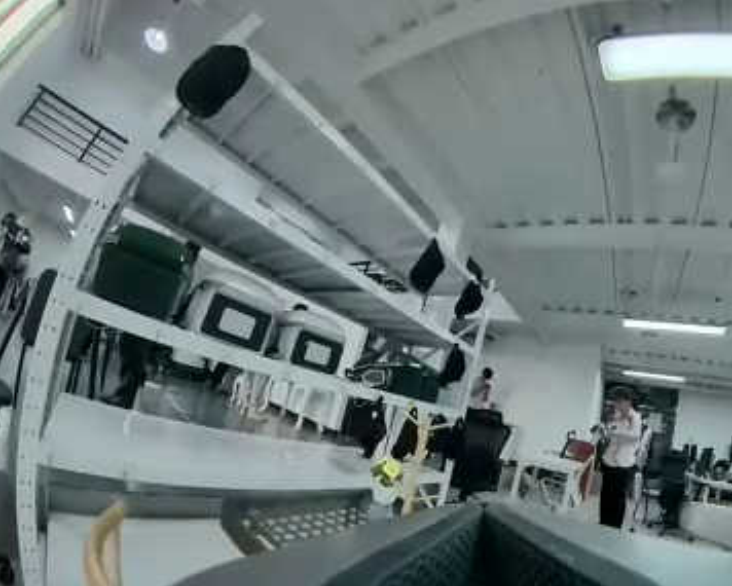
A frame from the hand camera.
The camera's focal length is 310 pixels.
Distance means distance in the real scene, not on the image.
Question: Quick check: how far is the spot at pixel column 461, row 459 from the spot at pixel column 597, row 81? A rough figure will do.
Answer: Roughly 3.2 meters.

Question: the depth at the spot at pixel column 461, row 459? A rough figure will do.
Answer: Depth: 2.7 meters.

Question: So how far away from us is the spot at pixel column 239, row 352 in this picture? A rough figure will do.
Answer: 1.0 meters from the camera.

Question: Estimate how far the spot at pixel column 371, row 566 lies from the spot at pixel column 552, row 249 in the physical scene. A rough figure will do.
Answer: 3.4 meters or so.

